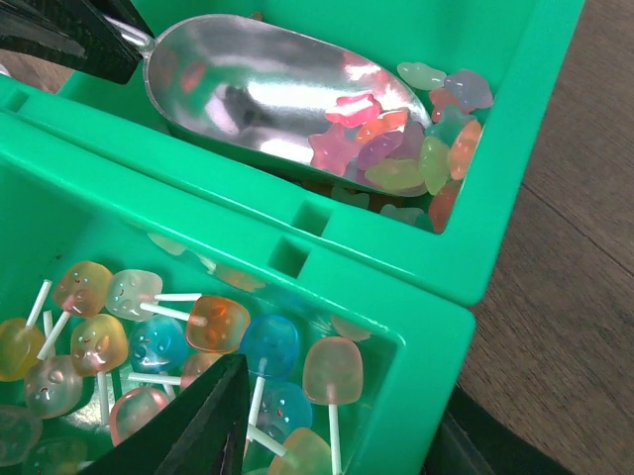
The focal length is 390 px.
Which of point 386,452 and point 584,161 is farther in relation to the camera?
point 584,161

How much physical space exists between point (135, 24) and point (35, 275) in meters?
0.11

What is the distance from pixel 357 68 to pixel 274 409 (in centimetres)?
13.1

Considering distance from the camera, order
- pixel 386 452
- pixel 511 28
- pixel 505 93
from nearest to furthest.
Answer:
pixel 386 452
pixel 505 93
pixel 511 28

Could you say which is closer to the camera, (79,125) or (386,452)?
(386,452)

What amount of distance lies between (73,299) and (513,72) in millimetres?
171

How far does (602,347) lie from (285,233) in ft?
0.41

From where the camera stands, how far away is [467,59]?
155mm

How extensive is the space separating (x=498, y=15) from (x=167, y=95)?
0.12 metres

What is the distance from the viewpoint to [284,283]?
74mm

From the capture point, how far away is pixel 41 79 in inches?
8.61

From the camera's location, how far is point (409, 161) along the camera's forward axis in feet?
0.47

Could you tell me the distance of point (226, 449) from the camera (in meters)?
0.08

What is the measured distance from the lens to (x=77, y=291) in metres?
0.16

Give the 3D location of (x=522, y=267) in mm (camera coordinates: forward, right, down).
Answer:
(145, 79, 11)

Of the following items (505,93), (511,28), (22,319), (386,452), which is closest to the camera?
(386,452)

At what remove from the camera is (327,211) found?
81 mm

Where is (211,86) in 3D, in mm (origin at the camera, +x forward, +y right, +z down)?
(150, -40, -59)

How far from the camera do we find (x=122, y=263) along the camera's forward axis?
16.7cm

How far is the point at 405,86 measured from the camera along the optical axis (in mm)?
150

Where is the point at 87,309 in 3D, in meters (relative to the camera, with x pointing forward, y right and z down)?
(0.155, -0.092, 0.029)

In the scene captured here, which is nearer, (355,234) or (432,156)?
(355,234)

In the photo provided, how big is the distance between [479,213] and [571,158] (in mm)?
112
